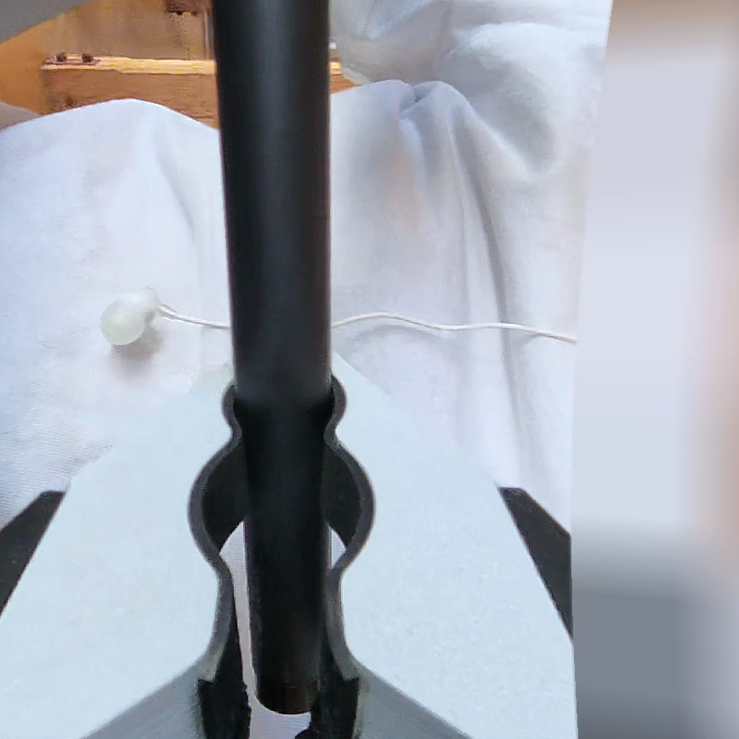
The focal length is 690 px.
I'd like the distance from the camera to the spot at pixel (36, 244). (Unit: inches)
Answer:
7.9 in or so.
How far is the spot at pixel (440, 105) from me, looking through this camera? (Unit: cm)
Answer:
About 32.0 cm from the camera.
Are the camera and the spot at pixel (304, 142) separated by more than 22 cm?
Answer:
no
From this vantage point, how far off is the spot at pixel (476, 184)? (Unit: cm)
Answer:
Depth: 28.8 cm.
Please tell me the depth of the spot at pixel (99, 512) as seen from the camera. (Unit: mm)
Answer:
That's 87 mm.
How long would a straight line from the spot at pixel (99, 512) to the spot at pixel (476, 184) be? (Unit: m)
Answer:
Around 0.234 m, point to point.
